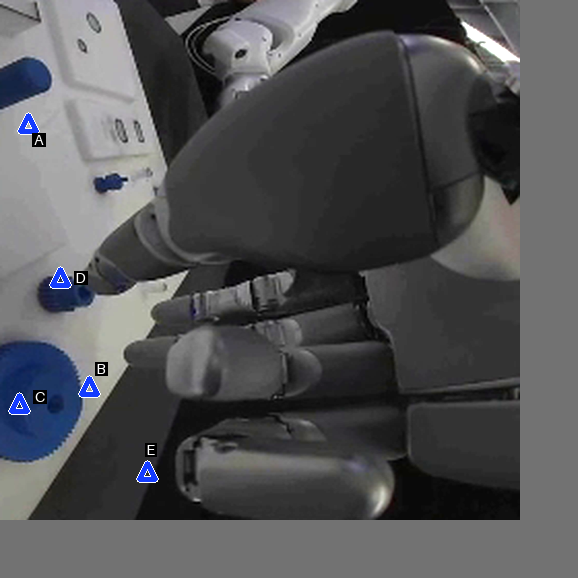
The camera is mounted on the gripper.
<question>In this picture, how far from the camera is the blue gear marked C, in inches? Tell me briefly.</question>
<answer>Approximately 4 inches.</answer>
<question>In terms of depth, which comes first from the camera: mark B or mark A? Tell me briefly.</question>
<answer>Pretty sure it's mark A.</answer>
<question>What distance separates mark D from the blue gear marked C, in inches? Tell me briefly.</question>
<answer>3 inches or so.</answer>
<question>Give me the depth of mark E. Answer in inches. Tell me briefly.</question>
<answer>It's about 8 inches away.</answer>
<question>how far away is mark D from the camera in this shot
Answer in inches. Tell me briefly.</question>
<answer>Mark D sits about 5 inches away.</answer>
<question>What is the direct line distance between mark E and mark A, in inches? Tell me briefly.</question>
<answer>Close to 12 inches.</answer>
